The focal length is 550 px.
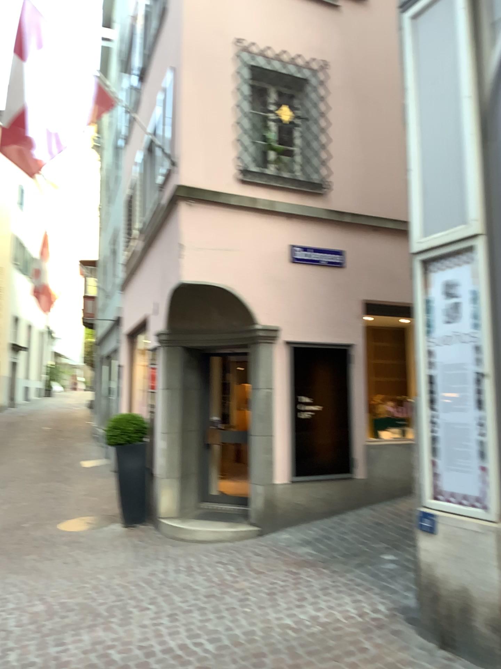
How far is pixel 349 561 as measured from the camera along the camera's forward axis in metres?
4.75

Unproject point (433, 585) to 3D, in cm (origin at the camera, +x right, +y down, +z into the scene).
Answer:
(109, 152, 326)

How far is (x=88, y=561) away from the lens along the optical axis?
193 inches

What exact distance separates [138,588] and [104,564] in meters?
0.71

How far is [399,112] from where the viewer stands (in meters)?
4.83

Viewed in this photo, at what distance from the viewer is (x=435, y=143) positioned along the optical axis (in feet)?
11.4

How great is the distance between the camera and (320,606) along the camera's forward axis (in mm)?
3781

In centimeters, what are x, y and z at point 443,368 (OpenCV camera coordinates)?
(119, 25, 338)

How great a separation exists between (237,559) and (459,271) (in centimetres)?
317

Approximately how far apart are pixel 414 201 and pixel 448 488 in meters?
1.79

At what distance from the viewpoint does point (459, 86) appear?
3.35 metres

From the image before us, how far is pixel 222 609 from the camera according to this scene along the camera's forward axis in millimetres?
3795

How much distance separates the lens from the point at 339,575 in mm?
4406

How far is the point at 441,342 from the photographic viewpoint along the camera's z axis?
339 cm

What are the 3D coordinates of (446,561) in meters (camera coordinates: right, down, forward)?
(1.13, 1.35, 3.18)

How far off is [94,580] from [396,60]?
490 cm
